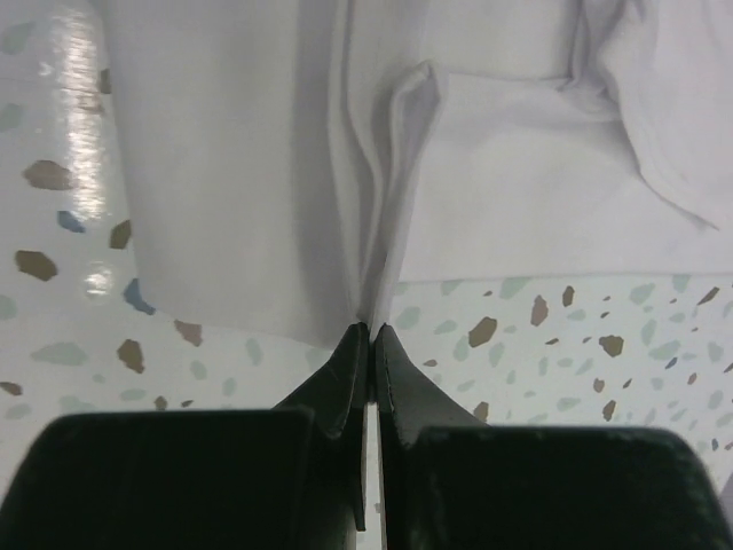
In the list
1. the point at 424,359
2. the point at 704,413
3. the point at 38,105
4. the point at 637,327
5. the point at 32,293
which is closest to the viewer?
the point at 38,105

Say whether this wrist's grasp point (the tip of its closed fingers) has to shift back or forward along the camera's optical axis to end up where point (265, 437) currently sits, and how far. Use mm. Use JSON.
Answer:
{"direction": "back", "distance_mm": 116}

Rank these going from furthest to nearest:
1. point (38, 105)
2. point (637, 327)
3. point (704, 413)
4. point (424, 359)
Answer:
1. point (704, 413)
2. point (637, 327)
3. point (424, 359)
4. point (38, 105)

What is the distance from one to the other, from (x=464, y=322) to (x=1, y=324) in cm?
22.5

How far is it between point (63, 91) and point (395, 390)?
17.3cm

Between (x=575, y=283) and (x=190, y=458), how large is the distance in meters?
0.275

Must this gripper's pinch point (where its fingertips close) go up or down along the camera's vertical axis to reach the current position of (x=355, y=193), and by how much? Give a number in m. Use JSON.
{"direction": "up", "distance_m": 0.051}

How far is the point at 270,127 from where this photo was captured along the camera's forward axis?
0.189 m

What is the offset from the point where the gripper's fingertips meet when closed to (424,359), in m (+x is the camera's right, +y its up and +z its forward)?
(0.030, -0.027, 0.114)

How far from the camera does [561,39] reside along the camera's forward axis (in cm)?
21.1

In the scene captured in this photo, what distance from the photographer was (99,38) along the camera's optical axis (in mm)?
165

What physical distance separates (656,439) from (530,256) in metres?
0.229

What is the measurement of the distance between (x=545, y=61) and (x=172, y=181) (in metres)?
0.180

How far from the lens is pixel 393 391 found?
3.54 inches

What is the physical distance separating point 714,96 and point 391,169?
7.92 inches

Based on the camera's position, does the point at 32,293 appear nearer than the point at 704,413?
Yes

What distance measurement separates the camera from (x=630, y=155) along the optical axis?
9.34 inches

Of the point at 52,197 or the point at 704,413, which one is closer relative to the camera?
the point at 52,197

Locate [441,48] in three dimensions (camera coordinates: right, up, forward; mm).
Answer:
(29, 103, 197)

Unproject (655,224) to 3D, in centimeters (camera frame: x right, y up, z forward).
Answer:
(16.6, 3.4, 26.4)

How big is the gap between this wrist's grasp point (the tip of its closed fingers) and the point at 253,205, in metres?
0.091

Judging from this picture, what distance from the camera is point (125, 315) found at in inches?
8.17

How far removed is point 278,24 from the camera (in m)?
0.174

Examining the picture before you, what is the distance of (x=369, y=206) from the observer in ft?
0.537

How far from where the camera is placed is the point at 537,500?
3.0 centimetres

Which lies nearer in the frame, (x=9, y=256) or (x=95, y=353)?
(x=9, y=256)

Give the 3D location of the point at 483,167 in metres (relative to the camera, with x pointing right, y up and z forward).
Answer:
(0.054, 0.056, 0.223)
